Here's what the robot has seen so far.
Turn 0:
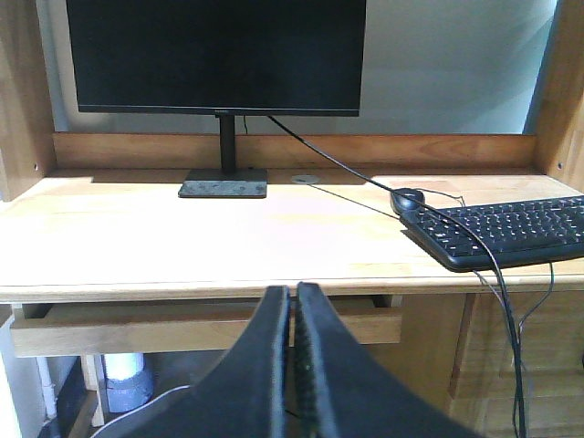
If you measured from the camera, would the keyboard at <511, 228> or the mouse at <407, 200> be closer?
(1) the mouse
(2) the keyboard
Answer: (2)
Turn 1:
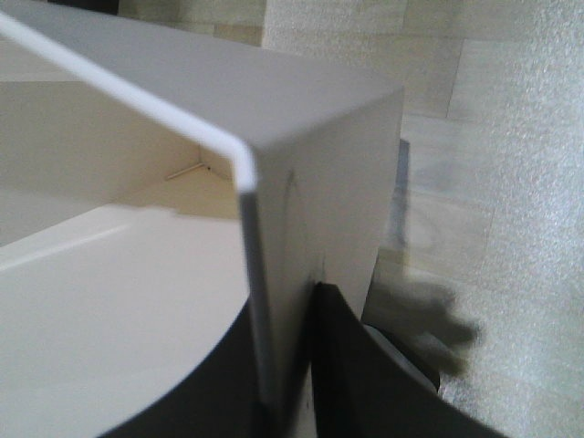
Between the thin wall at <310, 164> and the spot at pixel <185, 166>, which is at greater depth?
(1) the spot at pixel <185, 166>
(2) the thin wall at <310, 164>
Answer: (1)
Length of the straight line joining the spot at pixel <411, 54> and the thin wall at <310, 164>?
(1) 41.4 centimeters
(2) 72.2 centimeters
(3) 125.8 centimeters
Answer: (2)
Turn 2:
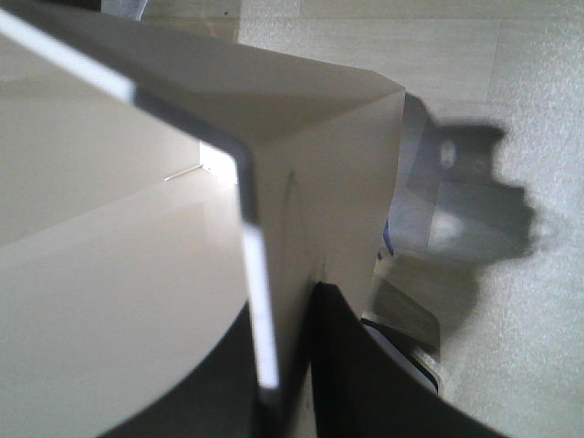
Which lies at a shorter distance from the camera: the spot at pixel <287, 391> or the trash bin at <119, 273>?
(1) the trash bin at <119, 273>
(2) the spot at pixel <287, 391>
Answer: (2)
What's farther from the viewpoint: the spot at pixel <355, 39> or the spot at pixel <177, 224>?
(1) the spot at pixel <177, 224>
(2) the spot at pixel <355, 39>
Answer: (2)
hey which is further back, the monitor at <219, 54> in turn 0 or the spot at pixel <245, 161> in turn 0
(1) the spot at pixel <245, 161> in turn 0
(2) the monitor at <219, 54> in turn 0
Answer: (1)
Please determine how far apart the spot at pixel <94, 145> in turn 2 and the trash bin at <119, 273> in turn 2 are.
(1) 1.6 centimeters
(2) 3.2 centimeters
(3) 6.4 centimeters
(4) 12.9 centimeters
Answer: (4)
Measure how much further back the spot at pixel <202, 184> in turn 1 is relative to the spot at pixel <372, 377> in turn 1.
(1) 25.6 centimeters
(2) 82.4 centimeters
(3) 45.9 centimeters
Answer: (3)
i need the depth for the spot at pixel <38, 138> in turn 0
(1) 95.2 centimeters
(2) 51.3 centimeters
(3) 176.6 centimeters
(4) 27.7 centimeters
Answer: (1)
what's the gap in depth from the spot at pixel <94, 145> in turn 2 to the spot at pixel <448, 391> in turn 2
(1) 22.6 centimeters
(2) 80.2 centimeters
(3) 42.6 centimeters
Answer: (3)
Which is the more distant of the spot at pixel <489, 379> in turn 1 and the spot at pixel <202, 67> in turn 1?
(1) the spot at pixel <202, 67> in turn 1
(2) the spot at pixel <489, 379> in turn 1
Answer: (2)
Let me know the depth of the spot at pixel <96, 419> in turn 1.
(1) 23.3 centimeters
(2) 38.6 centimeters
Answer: (1)
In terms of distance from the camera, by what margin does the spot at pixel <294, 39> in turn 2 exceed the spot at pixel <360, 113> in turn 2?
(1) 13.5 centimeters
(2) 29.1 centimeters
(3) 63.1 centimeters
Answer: (3)
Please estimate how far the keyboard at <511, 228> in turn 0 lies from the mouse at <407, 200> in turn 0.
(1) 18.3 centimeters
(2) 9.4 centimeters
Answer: (1)
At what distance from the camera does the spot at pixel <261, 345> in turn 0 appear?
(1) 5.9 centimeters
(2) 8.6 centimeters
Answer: (2)
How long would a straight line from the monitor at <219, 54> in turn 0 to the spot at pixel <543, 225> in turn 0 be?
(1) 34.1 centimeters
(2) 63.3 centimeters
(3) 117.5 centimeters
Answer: (2)
